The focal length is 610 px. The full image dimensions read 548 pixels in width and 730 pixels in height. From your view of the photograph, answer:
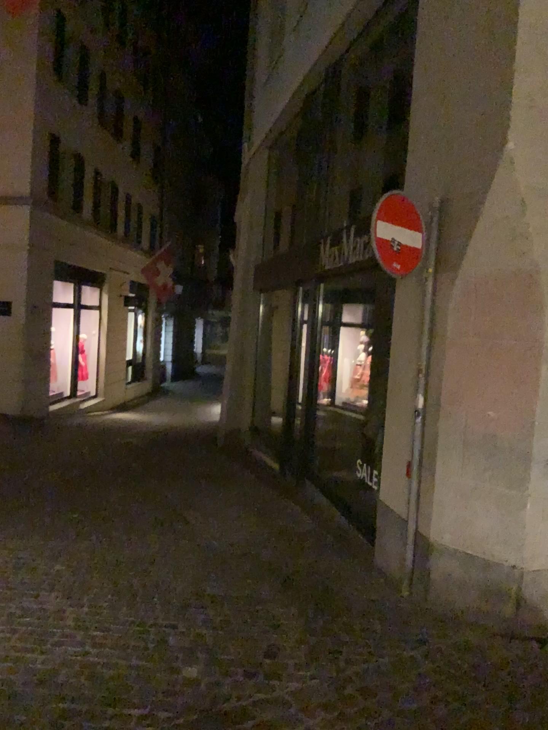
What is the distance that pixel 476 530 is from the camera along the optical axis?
377cm

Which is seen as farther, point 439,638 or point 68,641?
point 439,638

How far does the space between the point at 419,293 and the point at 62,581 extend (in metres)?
3.10

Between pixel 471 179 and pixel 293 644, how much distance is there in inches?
113

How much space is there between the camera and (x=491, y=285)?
3678 millimetres

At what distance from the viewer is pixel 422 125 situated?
14.4ft

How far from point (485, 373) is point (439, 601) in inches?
59.2

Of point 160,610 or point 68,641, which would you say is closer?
point 68,641

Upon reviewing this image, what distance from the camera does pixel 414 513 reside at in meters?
4.22

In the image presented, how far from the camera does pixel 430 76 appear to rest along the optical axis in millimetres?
4371

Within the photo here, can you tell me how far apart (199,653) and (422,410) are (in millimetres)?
2083

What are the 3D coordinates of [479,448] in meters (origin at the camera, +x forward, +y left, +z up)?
(3.77, -1.28, -0.56)

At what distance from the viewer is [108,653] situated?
3051 millimetres

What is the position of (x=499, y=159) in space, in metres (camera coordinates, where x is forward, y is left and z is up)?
(3.49, -1.30, 1.13)

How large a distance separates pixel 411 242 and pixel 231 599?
2.54 metres

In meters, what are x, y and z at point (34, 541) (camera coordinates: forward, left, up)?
(4.62, 1.81, -1.40)

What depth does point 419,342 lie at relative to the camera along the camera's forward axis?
4.28m

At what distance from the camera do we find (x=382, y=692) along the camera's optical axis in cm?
288

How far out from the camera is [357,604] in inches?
152

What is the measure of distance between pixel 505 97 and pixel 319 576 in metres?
3.34
